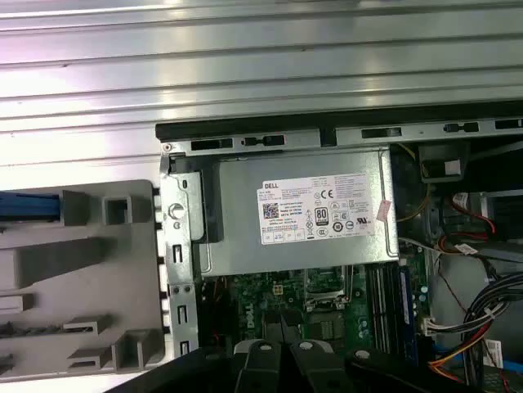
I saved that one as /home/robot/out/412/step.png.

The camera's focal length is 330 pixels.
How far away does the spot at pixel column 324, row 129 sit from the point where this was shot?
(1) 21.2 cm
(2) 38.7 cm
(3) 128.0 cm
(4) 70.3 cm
(1) 21.2 cm

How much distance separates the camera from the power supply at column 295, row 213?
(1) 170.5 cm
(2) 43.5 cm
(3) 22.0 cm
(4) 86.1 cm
(3) 22.0 cm

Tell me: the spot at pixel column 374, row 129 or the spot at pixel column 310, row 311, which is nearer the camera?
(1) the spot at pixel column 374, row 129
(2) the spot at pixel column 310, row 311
(1) the spot at pixel column 374, row 129

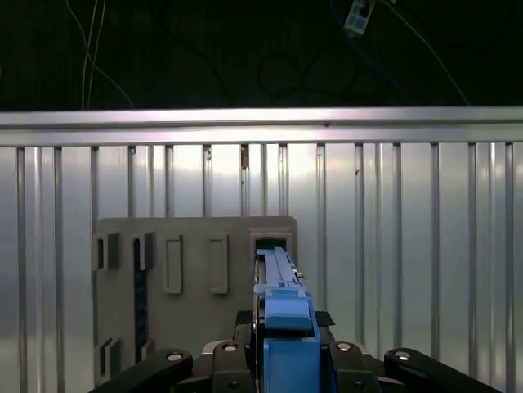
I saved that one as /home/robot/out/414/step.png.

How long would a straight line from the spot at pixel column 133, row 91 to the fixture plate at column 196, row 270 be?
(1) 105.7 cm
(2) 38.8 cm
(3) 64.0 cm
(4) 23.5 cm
(1) 105.7 cm

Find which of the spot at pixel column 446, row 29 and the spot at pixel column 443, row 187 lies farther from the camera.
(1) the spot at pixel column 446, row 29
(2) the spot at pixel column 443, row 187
(1) the spot at pixel column 446, row 29

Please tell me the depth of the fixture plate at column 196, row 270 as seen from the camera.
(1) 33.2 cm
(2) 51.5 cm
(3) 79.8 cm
(1) 33.2 cm

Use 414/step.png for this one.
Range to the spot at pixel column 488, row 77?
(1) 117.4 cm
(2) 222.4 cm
(1) 117.4 cm

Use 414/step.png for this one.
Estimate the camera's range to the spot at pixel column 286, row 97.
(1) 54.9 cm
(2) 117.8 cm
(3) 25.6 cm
(2) 117.8 cm

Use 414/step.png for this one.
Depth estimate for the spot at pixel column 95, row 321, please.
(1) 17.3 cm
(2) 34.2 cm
(2) 34.2 cm

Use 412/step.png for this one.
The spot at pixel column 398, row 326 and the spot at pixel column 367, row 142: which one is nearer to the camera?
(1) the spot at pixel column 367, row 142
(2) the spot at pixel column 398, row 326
(1) the spot at pixel column 367, row 142

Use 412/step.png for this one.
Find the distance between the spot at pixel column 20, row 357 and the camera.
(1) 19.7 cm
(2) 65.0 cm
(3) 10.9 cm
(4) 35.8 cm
(4) 35.8 cm

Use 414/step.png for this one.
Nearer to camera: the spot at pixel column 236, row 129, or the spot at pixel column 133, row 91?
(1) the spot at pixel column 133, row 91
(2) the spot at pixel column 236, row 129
(2) the spot at pixel column 236, row 129

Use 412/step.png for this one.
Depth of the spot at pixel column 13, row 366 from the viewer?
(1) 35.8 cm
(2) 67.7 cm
(1) 35.8 cm

